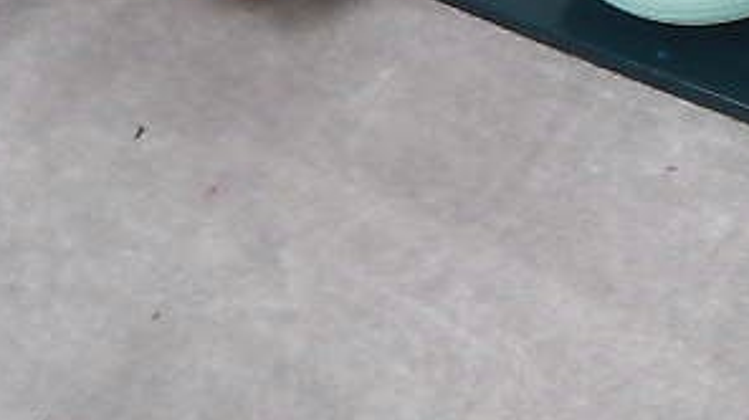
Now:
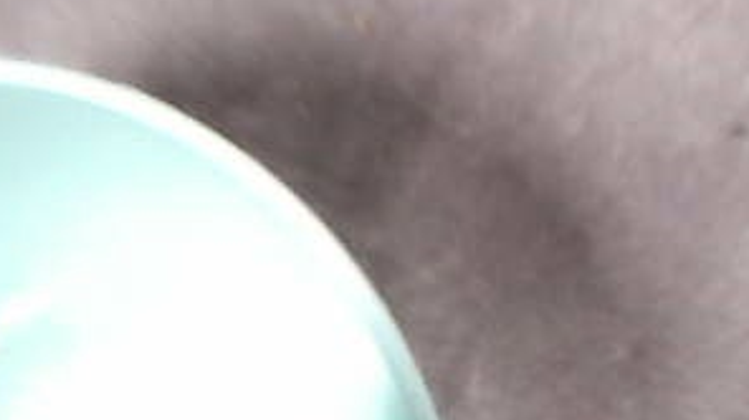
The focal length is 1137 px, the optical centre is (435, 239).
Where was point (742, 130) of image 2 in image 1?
[672, 166]
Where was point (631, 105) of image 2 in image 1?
[622, 158]
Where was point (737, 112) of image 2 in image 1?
[670, 159]
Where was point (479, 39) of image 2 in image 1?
[552, 135]
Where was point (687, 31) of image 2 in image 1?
[646, 127]
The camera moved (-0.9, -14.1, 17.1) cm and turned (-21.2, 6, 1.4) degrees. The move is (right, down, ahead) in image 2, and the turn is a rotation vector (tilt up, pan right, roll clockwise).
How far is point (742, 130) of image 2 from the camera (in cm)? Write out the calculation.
Same point in image 1: (672, 166)
Lens distortion: small
Corrected for the turn = (672, 166) rotated by (21.2, -6, -1.4) degrees = (558, -288)
Parallax in y = -288 - 130 = -418 px
Pixels from centre = -288 - 239 = -527 px
Depth = (focal length × move down - pixels from centre × move ahead) / parallax = (1137 × (-14.1) - (-527) × 17.1) / (-418) = (-16031.7 - (-9011.7)) / (-418) = -7020 / (-418) = 16.8 cm
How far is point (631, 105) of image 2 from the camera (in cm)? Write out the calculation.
Same point in image 1: (622, 158)
Lens distortion: small
Corrected for the turn = (622, 158) rotated by (21.2, -6, -1.4) degrees = (505, -298)
Parallax in y = -298 - 105 = -403 px
Pixels from centre = -298 - 239 = -537 px
Depth = (focal length × move down - pixels from centre × move ahead) / parallax = (1137 × (-14.1) - (-537) × 17.1) / (-403) = (-16031.7 - (-9182.7)) / (-403) = -6849 / (-403) = 17.0 cm
